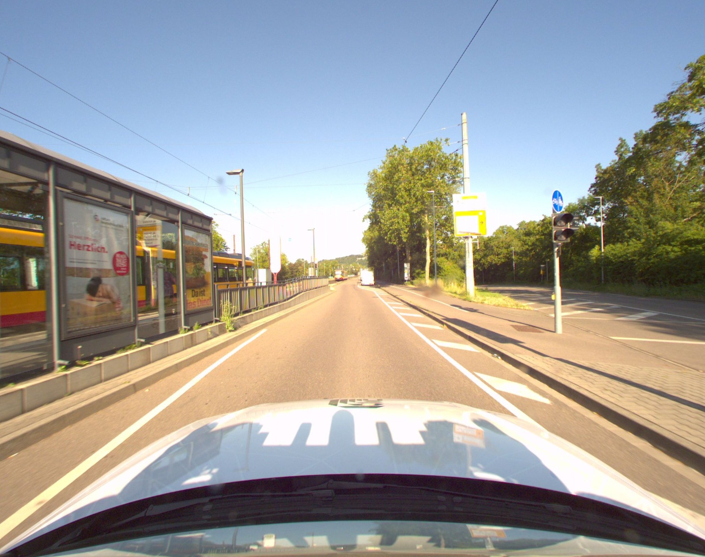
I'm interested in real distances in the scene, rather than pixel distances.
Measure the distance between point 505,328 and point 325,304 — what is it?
1122cm

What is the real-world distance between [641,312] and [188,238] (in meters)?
16.0

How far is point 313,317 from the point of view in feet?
42.1

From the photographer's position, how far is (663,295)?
1994cm

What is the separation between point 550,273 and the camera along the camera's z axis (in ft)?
180

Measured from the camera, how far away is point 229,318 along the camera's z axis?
872 cm

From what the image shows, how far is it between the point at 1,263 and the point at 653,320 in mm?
15488

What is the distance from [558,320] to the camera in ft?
36.1

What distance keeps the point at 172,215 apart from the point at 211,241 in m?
1.60

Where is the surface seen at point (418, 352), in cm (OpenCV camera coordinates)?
(133, 147, 670)

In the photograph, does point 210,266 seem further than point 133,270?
Yes

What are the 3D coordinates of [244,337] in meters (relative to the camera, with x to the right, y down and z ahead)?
(-2.78, 1.48, 8.44)

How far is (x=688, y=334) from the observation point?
8.16 metres

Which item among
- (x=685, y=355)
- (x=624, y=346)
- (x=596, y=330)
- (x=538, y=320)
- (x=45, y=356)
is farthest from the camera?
(x=538, y=320)

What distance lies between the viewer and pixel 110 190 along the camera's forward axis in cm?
497

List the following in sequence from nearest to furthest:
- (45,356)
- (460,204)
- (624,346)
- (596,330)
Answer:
(45,356) → (624,346) → (596,330) → (460,204)

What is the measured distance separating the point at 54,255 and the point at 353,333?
6571 millimetres

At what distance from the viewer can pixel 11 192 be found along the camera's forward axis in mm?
5184

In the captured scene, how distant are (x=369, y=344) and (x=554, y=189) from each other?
6035 mm

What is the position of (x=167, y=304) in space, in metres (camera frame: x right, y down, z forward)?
(-3.48, 0.47, 6.19)

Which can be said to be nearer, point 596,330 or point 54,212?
point 54,212

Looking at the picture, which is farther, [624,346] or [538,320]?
[538,320]

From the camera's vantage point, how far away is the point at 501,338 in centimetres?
743
